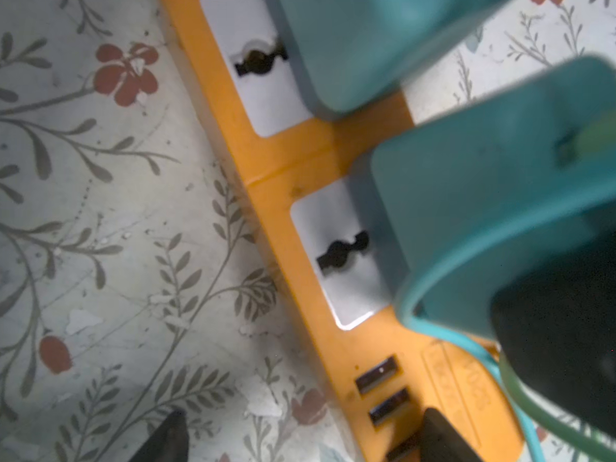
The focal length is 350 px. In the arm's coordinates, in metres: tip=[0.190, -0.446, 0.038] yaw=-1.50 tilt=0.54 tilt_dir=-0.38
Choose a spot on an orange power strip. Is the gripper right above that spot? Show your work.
Orange power strip: pixel (392, 373)
Where the gripper would land: (284, 391)
Offset right in the picture ≈ 0.022 m
Offset up in the picture ≈ 0.015 m
Picture right, in the arm's axes = (cos(yaw), sin(yaw)) = (cos(-1.50), sin(-1.50)) = (0.071, -0.997)
Picture up, in the arm's axes = (-sin(yaw), cos(yaw)) = (0.997, 0.071)
Move = offset right × picture right + offset up × picture up = 0.022 × (0.071, -0.997) + 0.015 × (0.997, 0.071) = (0.017, -0.021) m
Goal = tip + move = (0.190, -0.446) + (0.017, -0.021) = (0.207, -0.467) m
Distance to move = √(0.017² + (-0.021)²) = 0.027 m
Lined up (within 0.02 m)? 0.027 ≥ 0.02, so no
